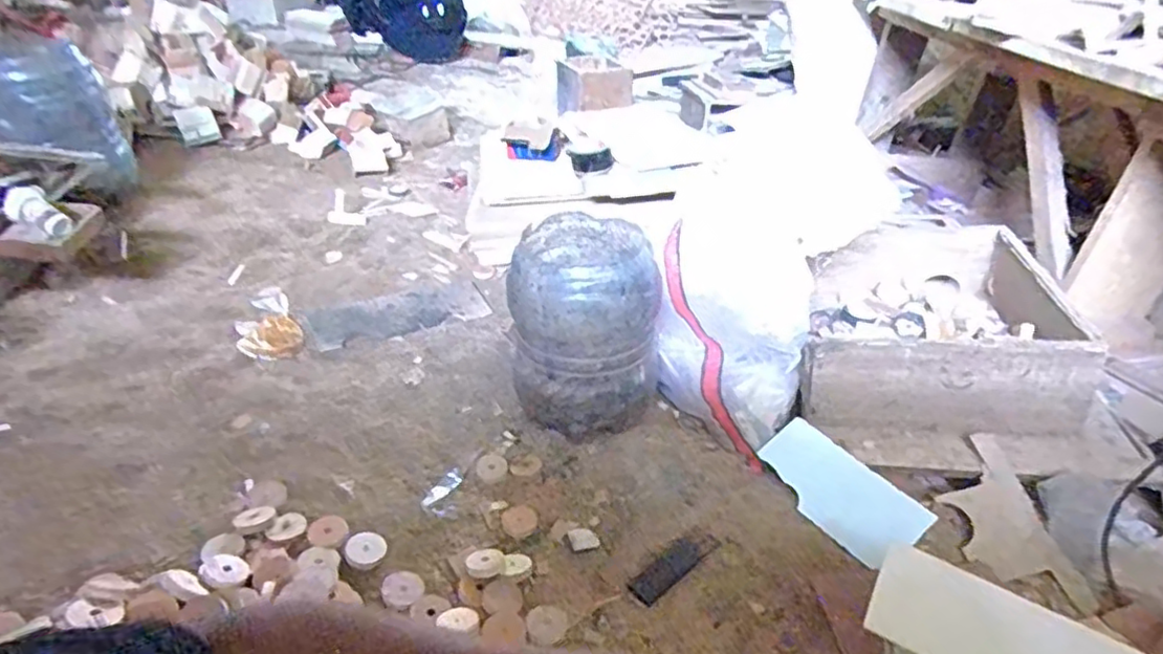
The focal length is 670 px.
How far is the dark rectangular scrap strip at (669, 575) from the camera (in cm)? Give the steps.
Opposite edges: (635, 598), (697, 542)
Real size ≈ 11.6 cm
Size in the image = sqrt((697 - 635)^2 + (598 - 542)^2) = 84 px
Depth = focal length * real size / size in the image = 670 * 11.6 / 84 = 92.5 cm
